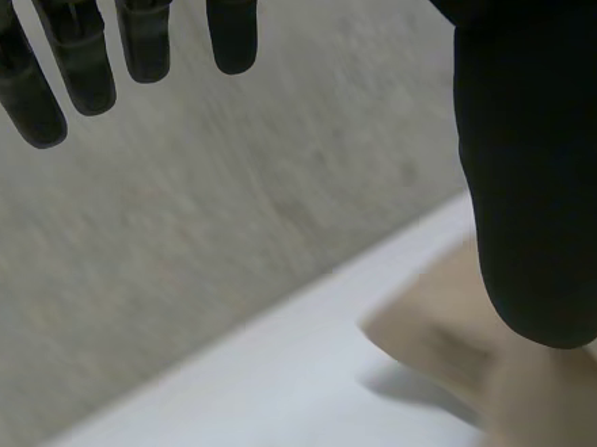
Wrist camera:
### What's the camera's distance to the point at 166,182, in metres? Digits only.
0.660

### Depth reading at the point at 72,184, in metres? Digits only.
0.620

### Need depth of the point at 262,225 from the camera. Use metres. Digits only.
0.708

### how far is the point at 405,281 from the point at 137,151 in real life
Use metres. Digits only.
0.353

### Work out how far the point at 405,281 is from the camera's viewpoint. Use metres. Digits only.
0.597

